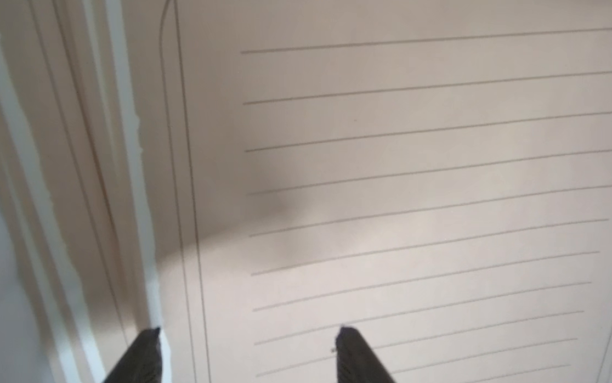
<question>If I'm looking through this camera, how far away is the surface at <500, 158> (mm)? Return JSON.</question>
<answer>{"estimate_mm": 124}</answer>
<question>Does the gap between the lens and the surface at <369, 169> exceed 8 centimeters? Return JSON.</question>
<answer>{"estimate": true}</answer>
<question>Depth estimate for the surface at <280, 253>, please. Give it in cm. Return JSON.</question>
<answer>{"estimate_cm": 11}</answer>
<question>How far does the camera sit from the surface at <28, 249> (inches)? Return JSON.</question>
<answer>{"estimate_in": 3}</answer>
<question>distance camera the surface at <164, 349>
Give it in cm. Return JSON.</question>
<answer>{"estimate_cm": 11}</answer>
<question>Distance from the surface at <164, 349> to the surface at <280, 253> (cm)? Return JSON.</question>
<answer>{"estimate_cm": 5}</answer>
